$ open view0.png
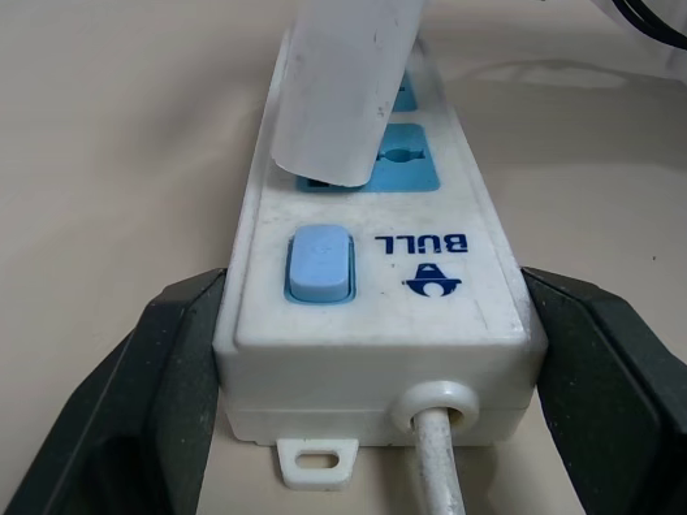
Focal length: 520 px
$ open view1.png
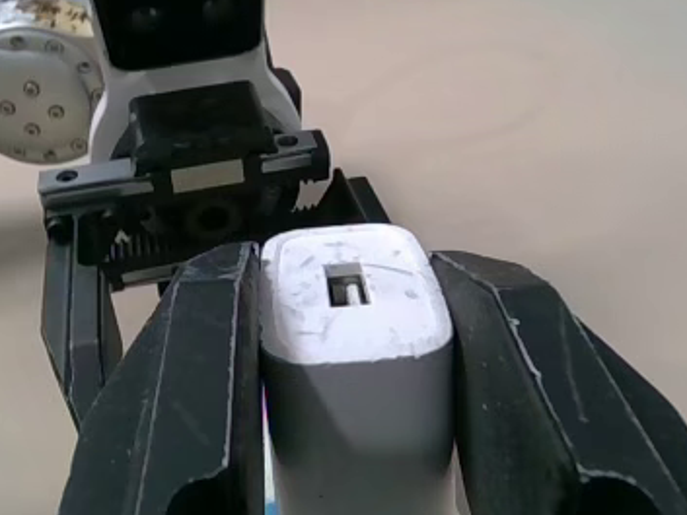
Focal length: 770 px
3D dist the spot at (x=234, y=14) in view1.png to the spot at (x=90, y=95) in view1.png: 11 centimeters
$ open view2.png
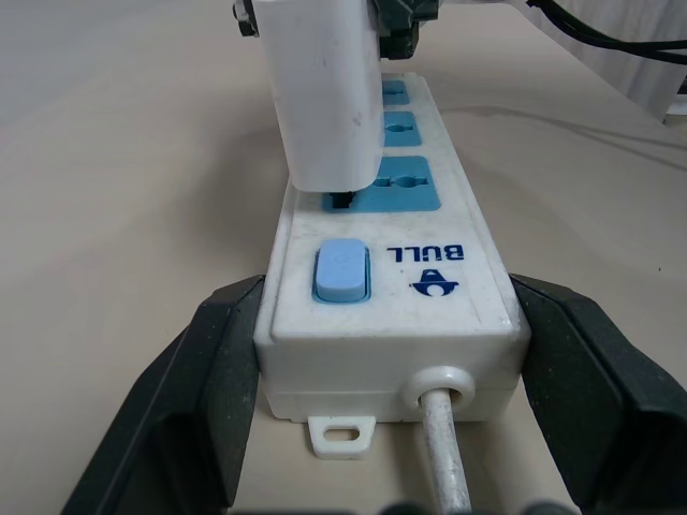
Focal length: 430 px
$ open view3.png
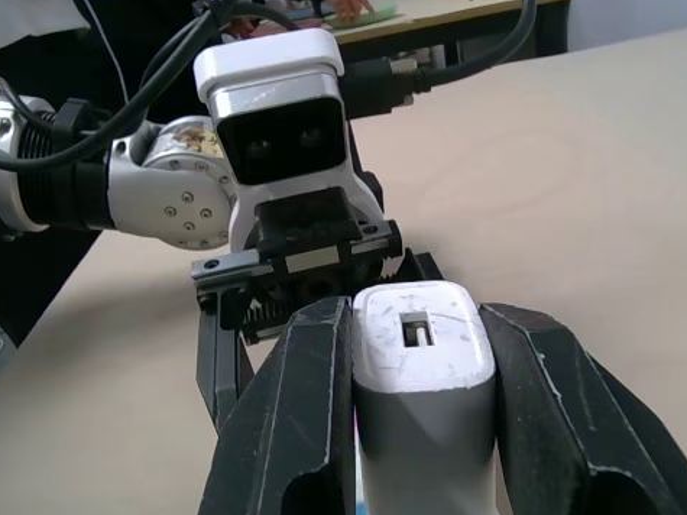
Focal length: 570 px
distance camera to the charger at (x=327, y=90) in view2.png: 9 centimeters
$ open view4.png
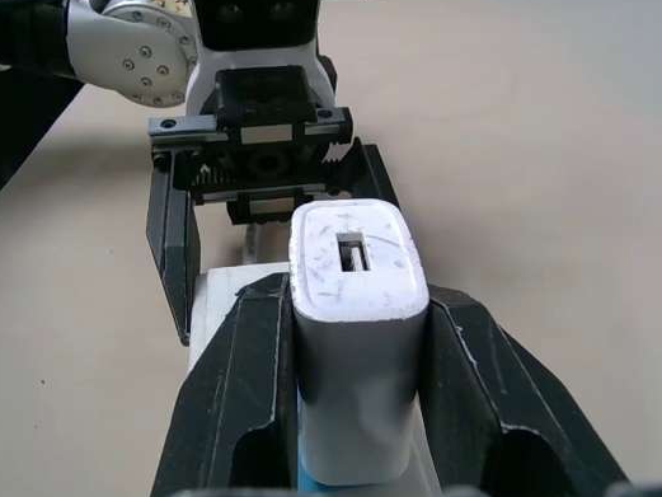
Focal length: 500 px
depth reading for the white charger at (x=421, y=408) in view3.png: 8 centimeters
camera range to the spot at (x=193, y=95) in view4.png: 20 centimeters
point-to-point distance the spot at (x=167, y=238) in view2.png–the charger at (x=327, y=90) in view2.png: 10 centimeters
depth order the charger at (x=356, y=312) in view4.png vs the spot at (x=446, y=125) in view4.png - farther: The spot at (x=446, y=125) in view4.png
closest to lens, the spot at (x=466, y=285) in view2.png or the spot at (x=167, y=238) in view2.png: The spot at (x=466, y=285) in view2.png
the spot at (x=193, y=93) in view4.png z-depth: 20 centimeters
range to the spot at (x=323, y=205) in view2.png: 12 centimeters
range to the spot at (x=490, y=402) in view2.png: 10 centimeters
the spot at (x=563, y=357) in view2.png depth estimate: 7 centimeters
